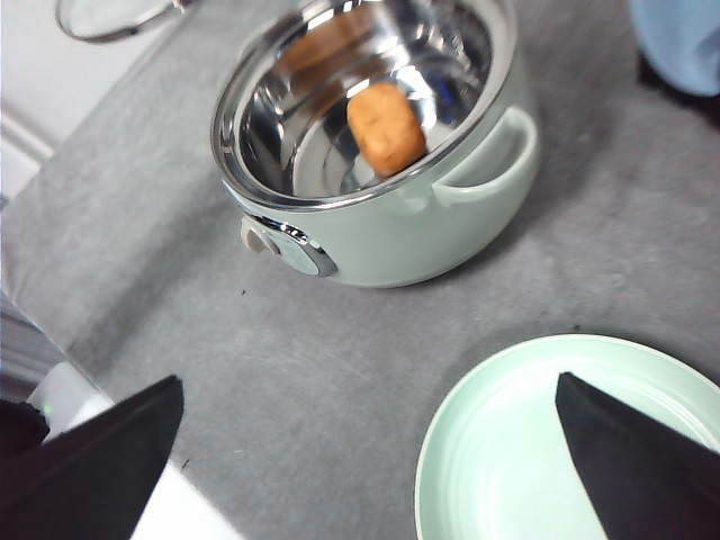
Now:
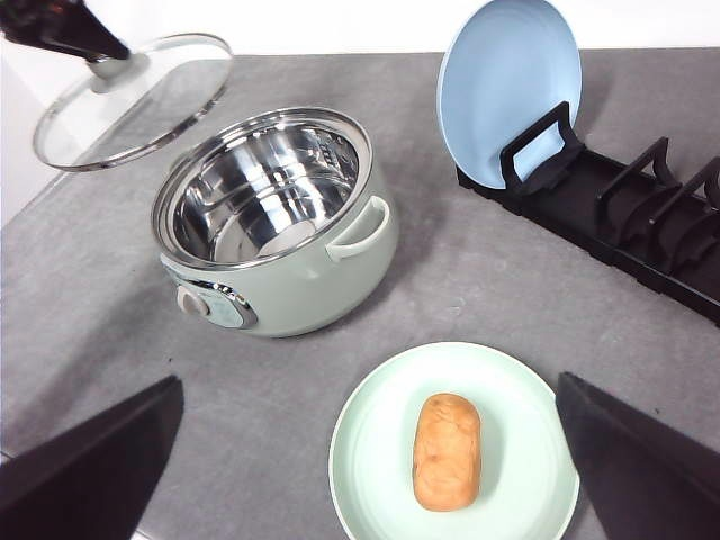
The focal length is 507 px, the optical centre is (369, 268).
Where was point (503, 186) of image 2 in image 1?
[713, 91]
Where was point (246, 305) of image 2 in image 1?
[322, 252]
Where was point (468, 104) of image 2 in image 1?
out of view
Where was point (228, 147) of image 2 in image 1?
[310, 27]
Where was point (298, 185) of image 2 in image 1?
[402, 78]
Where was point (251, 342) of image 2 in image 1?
[333, 285]
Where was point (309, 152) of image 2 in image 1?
[420, 30]
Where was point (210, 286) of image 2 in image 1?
[277, 226]
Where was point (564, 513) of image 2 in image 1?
out of view
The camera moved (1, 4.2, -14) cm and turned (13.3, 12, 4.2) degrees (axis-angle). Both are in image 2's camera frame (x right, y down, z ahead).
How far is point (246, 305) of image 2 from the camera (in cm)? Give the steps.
Match in image 1: (322, 252)
Lens distortion: small
With the camera's turn undone = (322, 252) rotated by (-13.3, -12, -4.2) degrees = (212, 381)
Parallax in y = 381 - 305 = 76 px
Pixels from centre = 381 - 268 = 113 px
Depth = (focal length * move down - pixels from centre * move ahead) / parallax = (507 * 4.2 - 113 * (-14)) / 76 = (2129.4 - (-1582)) / 76 = 3711.4 / 76 = 48.8 cm
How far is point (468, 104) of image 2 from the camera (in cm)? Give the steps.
Match in image 1: out of view, so can't triangulate
Depth by eye: about 54.6 cm
